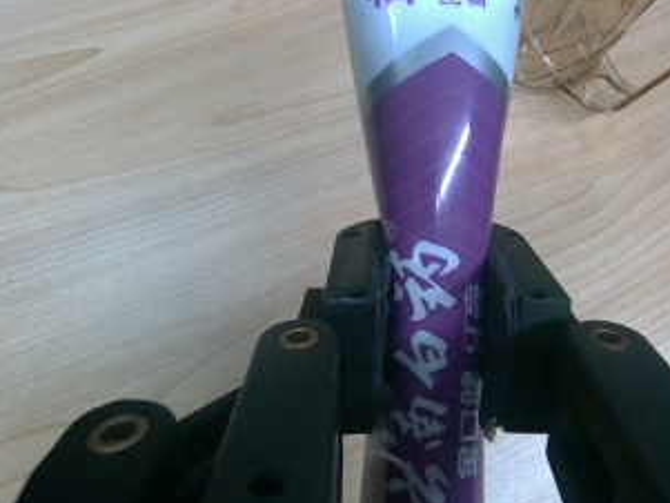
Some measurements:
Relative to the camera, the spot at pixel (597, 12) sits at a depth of 18.4 cm.
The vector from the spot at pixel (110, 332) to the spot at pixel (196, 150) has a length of 8.3 cm.
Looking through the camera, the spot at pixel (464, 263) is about 8.2 cm away.
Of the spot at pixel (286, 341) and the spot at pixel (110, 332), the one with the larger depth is the spot at pixel (110, 332).
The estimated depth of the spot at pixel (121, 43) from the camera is 23.0 cm.
